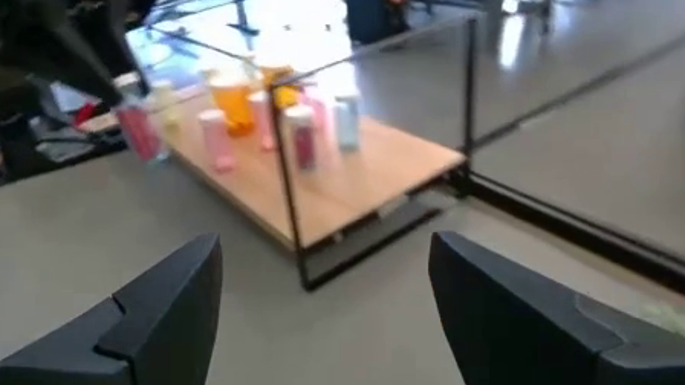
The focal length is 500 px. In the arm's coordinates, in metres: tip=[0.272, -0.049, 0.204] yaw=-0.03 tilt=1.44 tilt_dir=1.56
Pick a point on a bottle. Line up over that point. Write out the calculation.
Bottle: at (298, 115)
Going straight down, the gripper lands: below the image
Gap right in the image ≈ -0.020 m
Gap up in the image ≈ 0.346 m
Image right, in the arm's axes = (cos(yaw), sin(yaw)) = (cos(-0.03), sin(-0.03)) = (1.000, -0.030)
Image up, in the arm's axes = (-sin(yaw), cos(yaw)) = (0.030, 1.000)
Move = gap right × image right + gap up × image up = -0.020 × (1.000, -0.030) + 0.346 × (0.030, 1.000) = (-0.010, 0.347) m
Goal = tip + move = (0.272, -0.049) + (-0.010, 0.347) = (0.262, 0.298) m
Distance to move = √((-0.010)² + 0.347²) = 0.347 m
Lined up before the move (within 0.02 m)? 0.347 ≥ 0.02, so no
